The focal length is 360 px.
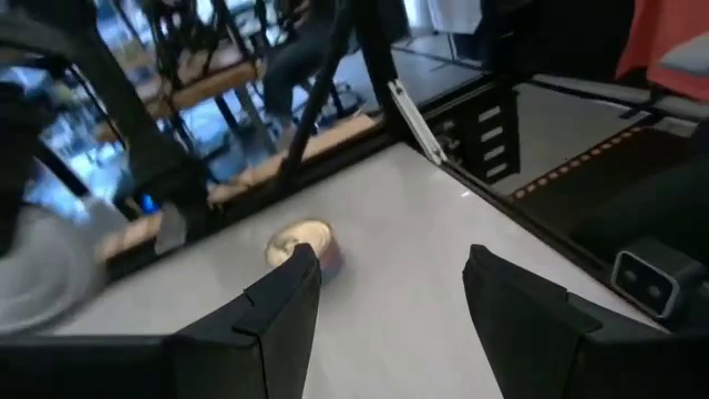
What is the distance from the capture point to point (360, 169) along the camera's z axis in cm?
60.3

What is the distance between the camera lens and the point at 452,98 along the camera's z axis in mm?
656

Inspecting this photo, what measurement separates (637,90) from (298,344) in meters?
2.47

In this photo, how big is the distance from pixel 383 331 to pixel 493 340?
272 mm

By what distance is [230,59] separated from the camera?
1862mm

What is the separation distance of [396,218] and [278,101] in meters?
2.12

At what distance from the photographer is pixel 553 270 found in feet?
1.11

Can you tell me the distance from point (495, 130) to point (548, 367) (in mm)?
673

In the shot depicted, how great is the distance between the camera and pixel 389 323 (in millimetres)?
350

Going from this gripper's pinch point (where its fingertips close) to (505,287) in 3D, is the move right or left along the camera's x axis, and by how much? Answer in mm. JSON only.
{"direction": "right", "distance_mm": 23}

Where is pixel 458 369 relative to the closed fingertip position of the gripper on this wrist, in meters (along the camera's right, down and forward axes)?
(0.072, 0.118, 0.185)

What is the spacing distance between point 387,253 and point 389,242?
18mm

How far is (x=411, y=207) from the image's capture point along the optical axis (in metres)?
0.48

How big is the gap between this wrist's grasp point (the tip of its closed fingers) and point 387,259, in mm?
314

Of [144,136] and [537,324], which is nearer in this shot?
[537,324]

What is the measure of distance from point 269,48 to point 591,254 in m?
2.27

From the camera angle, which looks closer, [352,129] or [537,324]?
[537,324]

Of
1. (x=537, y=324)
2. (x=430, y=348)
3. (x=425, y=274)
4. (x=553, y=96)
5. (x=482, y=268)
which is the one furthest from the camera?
(x=553, y=96)

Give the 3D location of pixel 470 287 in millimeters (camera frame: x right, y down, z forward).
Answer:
(31, 23, 99)

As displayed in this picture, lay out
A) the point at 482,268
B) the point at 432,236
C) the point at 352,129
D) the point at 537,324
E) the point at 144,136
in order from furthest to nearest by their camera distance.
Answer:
the point at 352,129 → the point at 144,136 → the point at 432,236 → the point at 482,268 → the point at 537,324

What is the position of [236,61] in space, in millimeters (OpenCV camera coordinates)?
(-633, -738, 1861)

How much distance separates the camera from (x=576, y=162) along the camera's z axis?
67.66 inches

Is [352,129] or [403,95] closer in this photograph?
[403,95]

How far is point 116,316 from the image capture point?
1.632 ft

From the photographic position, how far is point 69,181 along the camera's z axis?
3191 millimetres

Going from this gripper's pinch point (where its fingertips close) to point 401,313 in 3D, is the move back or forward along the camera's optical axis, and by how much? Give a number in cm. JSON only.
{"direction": "forward", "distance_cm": 24.5}

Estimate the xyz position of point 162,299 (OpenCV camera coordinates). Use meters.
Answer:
(-0.271, 0.134, 0.494)
